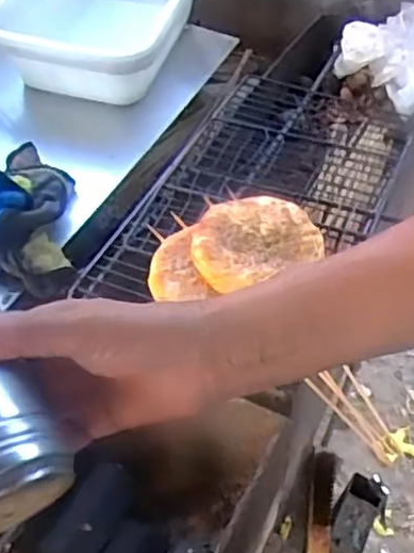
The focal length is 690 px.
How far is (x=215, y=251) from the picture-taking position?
1.857ft

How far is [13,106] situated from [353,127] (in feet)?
1.338

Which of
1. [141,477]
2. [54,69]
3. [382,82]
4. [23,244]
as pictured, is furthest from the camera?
[382,82]

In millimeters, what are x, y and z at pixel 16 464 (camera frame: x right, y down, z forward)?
(-77, 76, 283)

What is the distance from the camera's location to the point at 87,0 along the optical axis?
0.847m

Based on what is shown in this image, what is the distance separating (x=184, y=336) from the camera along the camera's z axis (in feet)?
1.094

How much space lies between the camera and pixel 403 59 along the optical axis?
2.677 ft

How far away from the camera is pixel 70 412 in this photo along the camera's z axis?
365mm

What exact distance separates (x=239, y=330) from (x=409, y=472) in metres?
1.120

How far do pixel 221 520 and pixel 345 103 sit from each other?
0.516 m

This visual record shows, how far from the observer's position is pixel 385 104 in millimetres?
830

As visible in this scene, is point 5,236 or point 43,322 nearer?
point 43,322

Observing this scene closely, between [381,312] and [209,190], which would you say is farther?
[209,190]

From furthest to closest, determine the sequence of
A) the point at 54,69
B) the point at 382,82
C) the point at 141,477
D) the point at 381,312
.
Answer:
the point at 382,82 → the point at 54,69 → the point at 141,477 → the point at 381,312

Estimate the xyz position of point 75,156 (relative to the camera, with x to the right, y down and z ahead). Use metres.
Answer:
(-0.172, -0.157, 0.918)

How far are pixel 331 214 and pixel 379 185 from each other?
7.1 centimetres

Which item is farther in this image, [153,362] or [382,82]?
[382,82]

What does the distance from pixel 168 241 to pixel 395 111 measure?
0.387m

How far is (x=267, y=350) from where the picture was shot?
1.129ft

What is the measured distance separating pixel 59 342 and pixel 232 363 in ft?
0.278

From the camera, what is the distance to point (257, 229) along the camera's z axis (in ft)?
1.922

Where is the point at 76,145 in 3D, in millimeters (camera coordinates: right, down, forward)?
(-169, -170, 911)

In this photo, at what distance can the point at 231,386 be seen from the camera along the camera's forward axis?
1.131 ft
